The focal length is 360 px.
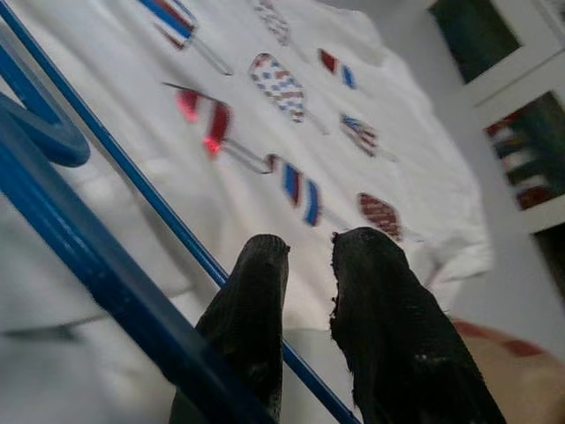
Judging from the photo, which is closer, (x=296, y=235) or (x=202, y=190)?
(x=202, y=190)

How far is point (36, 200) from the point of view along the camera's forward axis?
4.9cm

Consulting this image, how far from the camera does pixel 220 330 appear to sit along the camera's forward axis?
2.54 inches

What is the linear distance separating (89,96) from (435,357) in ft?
0.551

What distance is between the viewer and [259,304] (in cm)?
7.0

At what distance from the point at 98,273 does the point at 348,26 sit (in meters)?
0.456

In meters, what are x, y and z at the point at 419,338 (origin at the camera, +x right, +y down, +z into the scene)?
(0.024, 0.022, 0.060)

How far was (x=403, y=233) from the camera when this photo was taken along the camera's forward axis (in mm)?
316

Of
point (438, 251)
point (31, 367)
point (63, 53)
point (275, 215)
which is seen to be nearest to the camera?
point (31, 367)

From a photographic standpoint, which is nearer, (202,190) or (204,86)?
(202,190)

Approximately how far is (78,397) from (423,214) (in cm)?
32.9

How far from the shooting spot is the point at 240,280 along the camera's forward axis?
0.077 m

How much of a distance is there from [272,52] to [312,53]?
65mm

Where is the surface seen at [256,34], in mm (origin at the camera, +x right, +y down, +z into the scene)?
(-21, -145, 294)

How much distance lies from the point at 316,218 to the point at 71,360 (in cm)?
16.8

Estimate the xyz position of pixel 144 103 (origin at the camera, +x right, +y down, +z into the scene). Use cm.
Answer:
(-7.0, -5.4, 17.9)

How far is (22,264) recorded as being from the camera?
0.110 metres

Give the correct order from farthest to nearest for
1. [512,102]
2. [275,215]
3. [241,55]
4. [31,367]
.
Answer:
[512,102] > [241,55] > [275,215] > [31,367]

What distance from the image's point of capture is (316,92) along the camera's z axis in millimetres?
321

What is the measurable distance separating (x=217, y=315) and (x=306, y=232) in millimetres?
166

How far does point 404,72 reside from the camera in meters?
0.484

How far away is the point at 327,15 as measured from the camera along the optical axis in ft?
1.323

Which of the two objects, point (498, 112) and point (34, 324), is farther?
point (498, 112)
